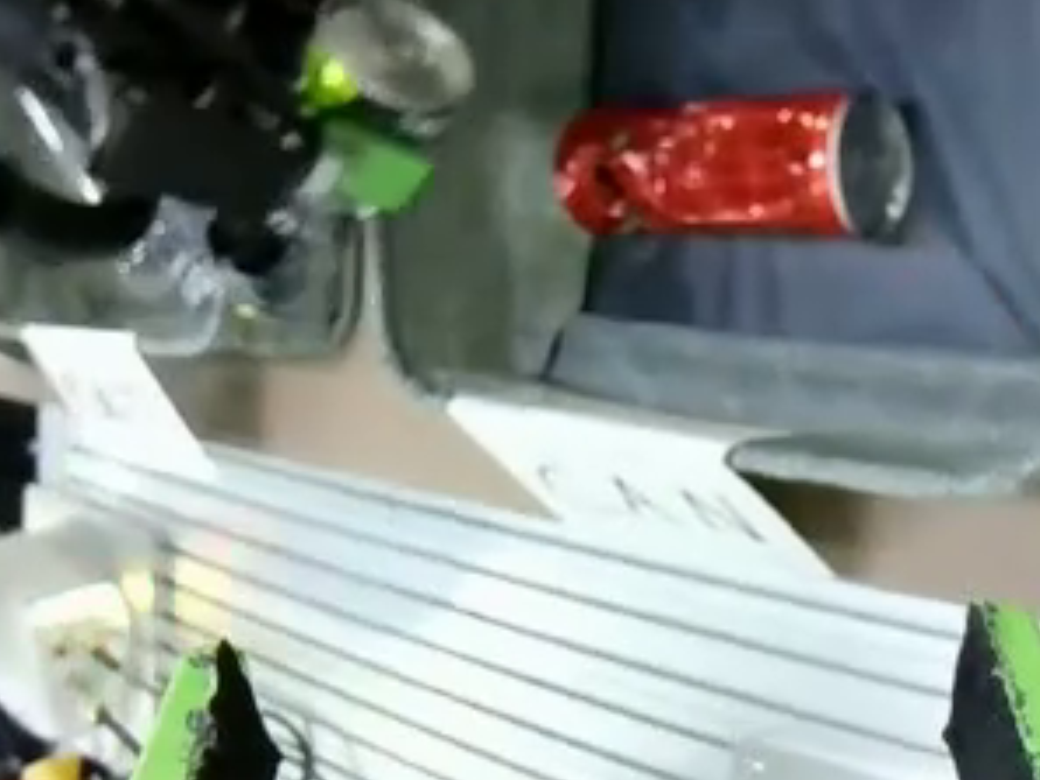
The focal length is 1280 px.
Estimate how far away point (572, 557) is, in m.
0.73
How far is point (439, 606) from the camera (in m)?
0.81
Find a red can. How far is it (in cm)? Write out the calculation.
Position in the image: (814, 166)
Edges: (733, 99), (733, 232)
Span in the image = 232 − 99 = 133 px
Physical span ≈ 4.6 cm
Distance = focal length × physical span / span in the image = 1280 × 4.6 / 133 = 44.3 cm
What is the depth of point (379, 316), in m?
0.50
